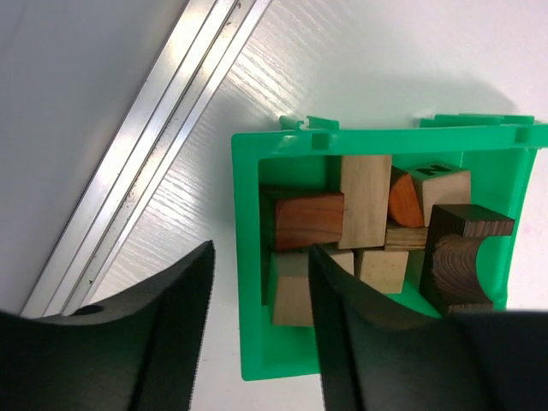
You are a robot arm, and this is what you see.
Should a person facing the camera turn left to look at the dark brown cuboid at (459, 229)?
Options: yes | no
yes
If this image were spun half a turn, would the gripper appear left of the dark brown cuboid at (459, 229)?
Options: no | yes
no
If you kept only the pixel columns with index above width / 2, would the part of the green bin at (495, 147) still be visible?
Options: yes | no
yes
